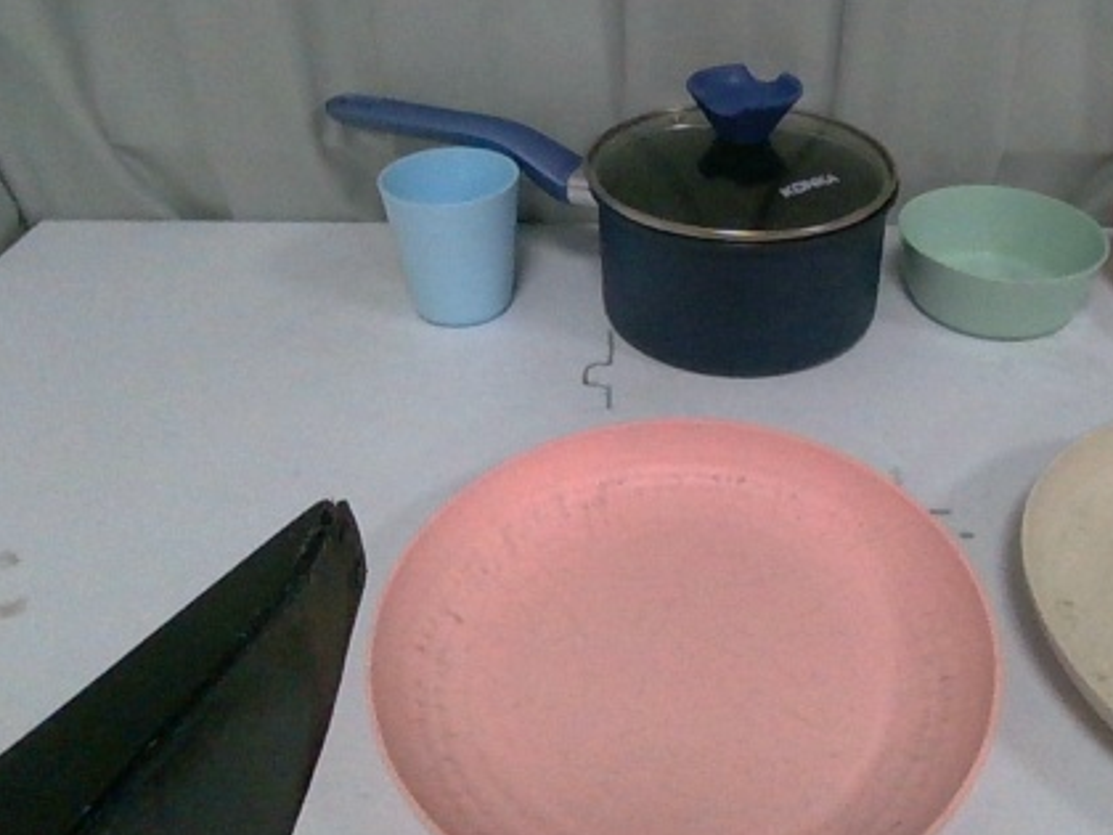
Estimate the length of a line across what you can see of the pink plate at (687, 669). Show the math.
Physical size ≈ 21.5 cm
Edge pixels: (369, 665), (1000, 665)
Size in the image = 1000 - 369 = 631 px
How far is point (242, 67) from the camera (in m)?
0.622
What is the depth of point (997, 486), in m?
0.495
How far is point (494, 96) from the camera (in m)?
0.638
